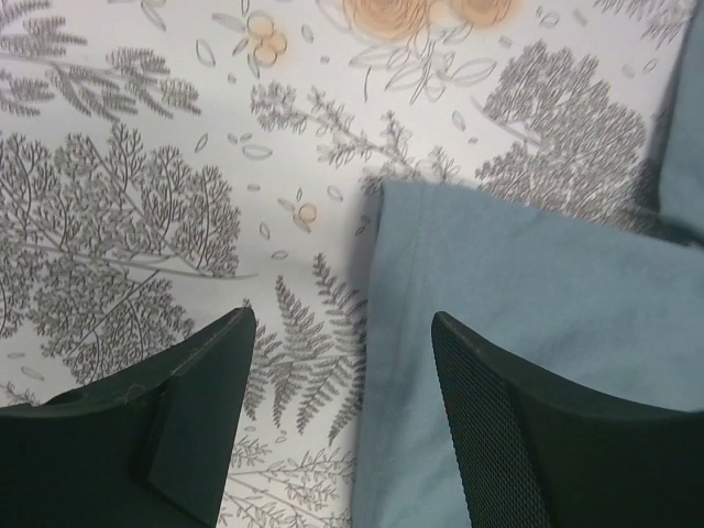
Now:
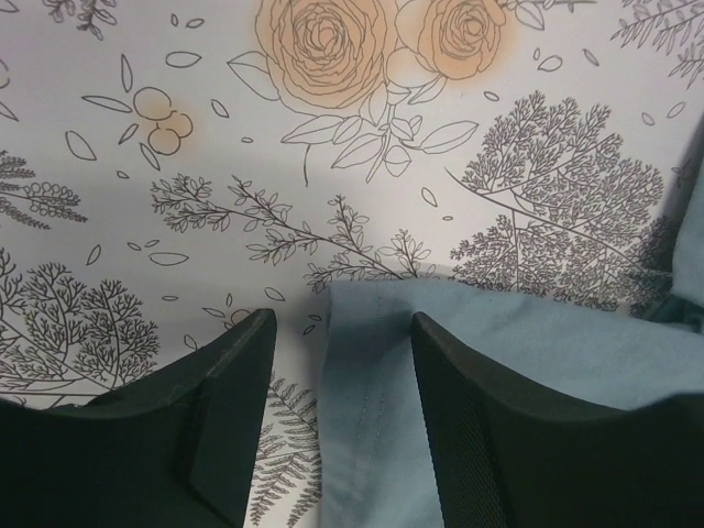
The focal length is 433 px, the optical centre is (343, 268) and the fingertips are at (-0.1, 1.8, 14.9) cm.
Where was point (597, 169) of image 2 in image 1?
[591, 110]
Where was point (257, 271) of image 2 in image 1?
[323, 171]
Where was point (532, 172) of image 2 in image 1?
[539, 107]
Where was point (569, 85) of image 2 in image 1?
[565, 38]
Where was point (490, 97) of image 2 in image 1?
[504, 42]
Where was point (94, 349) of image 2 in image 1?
[188, 228]
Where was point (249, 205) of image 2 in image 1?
[322, 112]
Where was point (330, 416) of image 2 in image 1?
[375, 322]
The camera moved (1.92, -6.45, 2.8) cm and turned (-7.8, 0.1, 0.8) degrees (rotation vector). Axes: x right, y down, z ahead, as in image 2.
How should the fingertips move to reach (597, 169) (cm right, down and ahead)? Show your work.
In image 1: (591, 110)
Lens distortion: small
Corrected for the turn = (591, 110) rotated by (7.8, -0.1, -0.8) degrees = (603, 36)
Parallax in y = 36 - 169 = -133 px
Pixels from centre = 36 - 268 = -232 px
Depth = (focal length * move down - pixels from centre * move ahead) / parallax = (433 * (-6.45) - (-232) * 2.8) / (-133) = (-2792.85 - (-649.6)) / (-133) = -2143.25 / (-133) = 16.1 cm
Right of the camera ≈ 9.6 cm
Down from the camera ≈ -3.7 cm
From the fingertips = (right, down, depth) - fingertips = (9.6, -3.7, 16.1) - (-0.1, 1.8, 14.9) = (9.7, -5.5, 1.2) cm
Between the fingers? no
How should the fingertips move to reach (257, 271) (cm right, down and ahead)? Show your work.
In image 1: (323, 171)
Lens distortion: small
Corrected for the turn = (323, 171) rotated by (7.8, -0.1, -0.8) degrees = (320, 107)
Parallax in y = 107 - 271 = -164 px
Pixels from centre = 107 - 268 = -161 px
Depth = (focal length * move down - pixels from centre * move ahead) / parallax = (433 * (-6.45) - (-161) * 2.8) / (-164) = (-2792.85 - (-450.8)) / (-164) = -2342.05 / (-164) = 14.3 cm
Right of the camera = (x - centre x) * depth / focal length = (257 - 343) * 14.3 / 433 = -2.8 cm
Down from the camera = (y - centre y) * depth / focal length = (271 - 268) * 14.3 / 433 = 0.1 cm
From the fingertips = (right, down, depth) - fingertips = (-2.8, 0.1, 14.3) - (-0.1, 1.8, 14.9) = (-2.7, -1.7, -0.6) cm
Between the fingers? maybe
